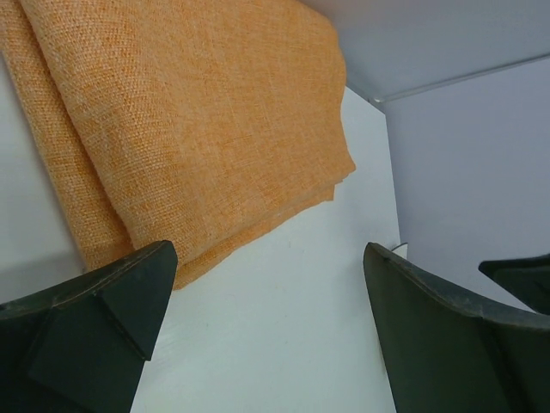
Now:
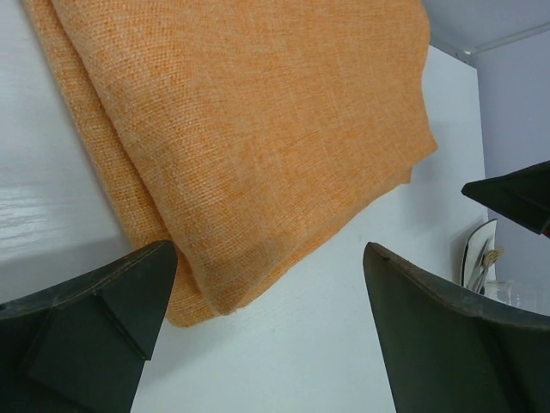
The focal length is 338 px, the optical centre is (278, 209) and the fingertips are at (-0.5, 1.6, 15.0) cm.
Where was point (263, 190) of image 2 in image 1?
[202, 173]
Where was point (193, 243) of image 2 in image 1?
[135, 205]
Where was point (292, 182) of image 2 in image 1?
[228, 174]
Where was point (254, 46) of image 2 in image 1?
[197, 49]
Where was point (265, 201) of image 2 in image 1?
[204, 182]
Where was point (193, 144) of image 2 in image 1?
[140, 111]
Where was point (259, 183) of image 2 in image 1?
[198, 165]
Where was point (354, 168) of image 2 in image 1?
[284, 173]
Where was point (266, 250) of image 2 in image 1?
[205, 223]
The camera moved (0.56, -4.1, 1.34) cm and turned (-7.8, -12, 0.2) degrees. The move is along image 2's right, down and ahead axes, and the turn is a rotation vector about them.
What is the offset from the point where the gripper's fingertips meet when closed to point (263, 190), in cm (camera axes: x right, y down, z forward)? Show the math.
Match in image 1: (202, 173)
Lens distortion: small
Corrected for the turn = (202, 173) rotated by (7.8, 12, -0.2) degrees = (273, 127)
Shift in y = 127 - 190 = -63 px
Pixels from centre = 127 - 209 = -82 px
Depth = (focal length · move down - pixels from centre · move ahead) / shift = (338 · (-4.1) - (-82) · 1.34) / (-63) = (-1385.8 - (-109.88)) / (-63) = -1275.92 / (-63) = 20.3 cm
Right of the camera = (x - centre x) · depth / focal length = (263 - 278) · 20.3 / 338 = -0.9 cm
Down from the camera = (y - centre y) · depth / focal length = (190 - 209) · 20.3 / 338 = -1.1 cm
From the fingertips = (right, down, depth) - fingertips = (-0.9, -1.1, 20.3) - (-0.5, 1.6, 15.0) = (-0.4, -2.7, 5.3) cm
Is that point where the fingertips would close? no
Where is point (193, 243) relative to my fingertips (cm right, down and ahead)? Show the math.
Match in image 1: (135, 205)
Lens distortion: small
Corrected for the turn = (135, 205) rotated by (7.8, 12, -0.2) degrees = (212, 161)
Shift in y = 161 - 243 = -82 px
Pixels from centre = 161 - 209 = -48 px
Depth = (focal length · move down - pixels from centre · move ahead) / shift = (338 · (-4.1) - (-48) · 1.34) / (-82) = (-1385.8 - (-64.32)) / (-82) = -1321.48 / (-82) = 16.1 cm
Right of the camera = (x - centre x) · depth / focal length = (193 - 278) · 16.1 / 338 = -4.0 cm
Down from the camera = (y - centre y) · depth / focal length = (243 - 209) · 16.1 / 338 = 1.6 cm
From the fingertips = (right, down, depth) - fingertips = (-4.0, 1.6, 16.1) - (-0.5, 1.6, 15.0) = (-3.5, 0.0, 1.1) cm
Is that point where the fingertips would close? maybe
